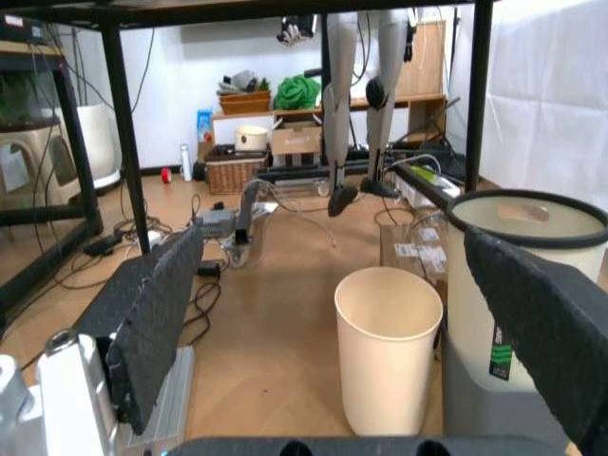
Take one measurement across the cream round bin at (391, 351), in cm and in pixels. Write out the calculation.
Physical size ≈ 19.0 cm
Endpoints: (338, 351), (432, 351)
Apparent size = 432 − 338 = 94 px
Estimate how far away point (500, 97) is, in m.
1.719
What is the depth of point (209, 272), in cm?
131.6
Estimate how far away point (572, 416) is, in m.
0.078
